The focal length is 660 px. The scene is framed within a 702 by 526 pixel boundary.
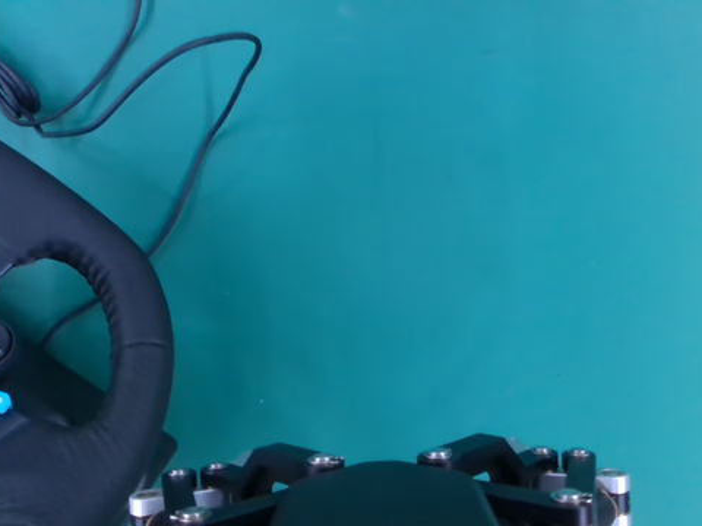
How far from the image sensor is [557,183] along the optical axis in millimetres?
441

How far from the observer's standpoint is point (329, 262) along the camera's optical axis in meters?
0.448

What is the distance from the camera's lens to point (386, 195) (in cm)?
44.6

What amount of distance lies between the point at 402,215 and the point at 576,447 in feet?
0.649

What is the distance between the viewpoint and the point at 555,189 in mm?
441

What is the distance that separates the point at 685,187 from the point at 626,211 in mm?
42

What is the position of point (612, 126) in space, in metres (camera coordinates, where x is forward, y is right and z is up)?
(0.439, 0.176, 0.092)

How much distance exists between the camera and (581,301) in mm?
441

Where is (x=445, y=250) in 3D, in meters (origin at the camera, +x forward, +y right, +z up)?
(0.445, 0.064, 0.008)

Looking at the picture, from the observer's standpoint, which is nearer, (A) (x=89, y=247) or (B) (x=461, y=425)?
(A) (x=89, y=247)

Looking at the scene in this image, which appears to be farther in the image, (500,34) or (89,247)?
(500,34)

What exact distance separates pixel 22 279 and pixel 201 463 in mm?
171

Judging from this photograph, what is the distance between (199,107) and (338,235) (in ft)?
0.414

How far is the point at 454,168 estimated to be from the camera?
0.444 meters

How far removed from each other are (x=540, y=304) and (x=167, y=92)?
28.8 cm

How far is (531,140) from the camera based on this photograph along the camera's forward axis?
44.1cm

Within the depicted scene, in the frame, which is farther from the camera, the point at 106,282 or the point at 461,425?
the point at 461,425

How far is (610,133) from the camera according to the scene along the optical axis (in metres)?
0.439

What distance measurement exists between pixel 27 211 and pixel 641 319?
379 mm

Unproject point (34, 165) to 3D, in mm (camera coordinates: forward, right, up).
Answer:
(366, -169, 52)

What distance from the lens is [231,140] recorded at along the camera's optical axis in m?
0.450
